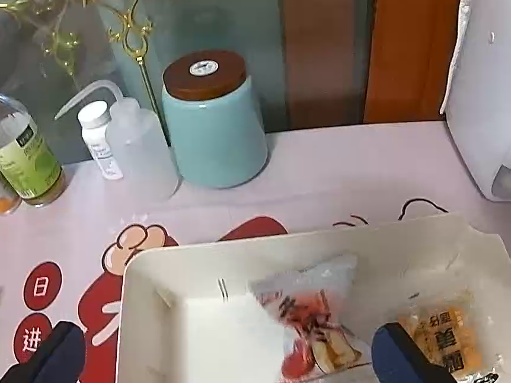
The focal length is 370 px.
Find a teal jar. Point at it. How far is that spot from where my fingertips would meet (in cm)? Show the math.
Where the fingertips would meet: at (223, 321), depth ≈ 13.1 cm
Teal jar: at (208, 98), depth ≈ 33.8 cm
Ahead = object depth - fingertip depth = 33.8 - 13.1 = 20.7 cm
Right of the fingertips ≈ -1.5 cm
Down from the fingertips ≈ -15.8 cm
Distance = sqrt(ahead^2 + right^2 + down^2) = sqrt(20.7^2 + (-1.5)^2 + (-15.8)^2) = 26.1 cm
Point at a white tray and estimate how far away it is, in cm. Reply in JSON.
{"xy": [195, 336], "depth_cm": 32.9}
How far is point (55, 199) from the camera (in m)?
0.47
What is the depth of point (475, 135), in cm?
34.0
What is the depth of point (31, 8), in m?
0.35
